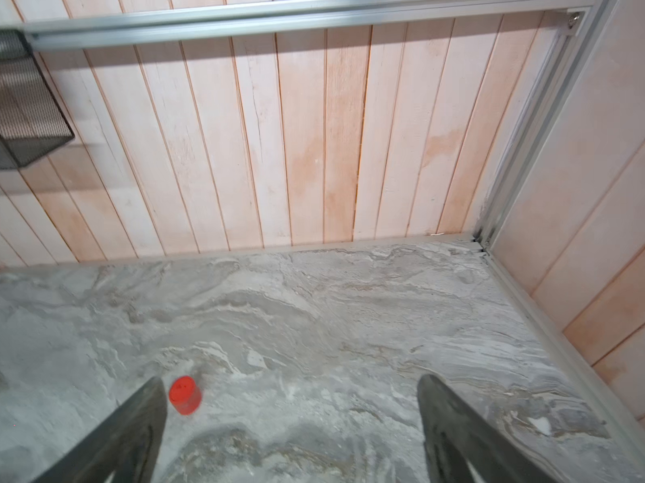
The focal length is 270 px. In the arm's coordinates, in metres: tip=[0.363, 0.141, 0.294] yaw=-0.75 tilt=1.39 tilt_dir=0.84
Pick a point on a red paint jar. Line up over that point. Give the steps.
Red paint jar: at (186, 395)
Going straight down, the gripper lands: below the image
Offset right in the image ≈ -0.164 m
Offset up in the image ≈ 0.115 m
Image right, in the arm's axes = (cos(yaw), sin(yaw)) = (cos(-0.75), sin(-0.75)) = (0.732, -0.682)
Image up, in the arm's axes = (-sin(yaw), cos(yaw)) = (0.682, 0.732)
Move = offset right × image right + offset up × image up = -0.164 × (0.732, -0.682) + 0.115 × (0.682, 0.732) = (-0.042, 0.196) m
Goal = tip + move = (0.363, 0.141) + (-0.042, 0.196) = (0.321, 0.337) m
Distance to move = √((-0.042)² + 0.196²) = 0.200 m
Lined up before moving (within 0.02 m)? 0.200 ≥ 0.02, so no
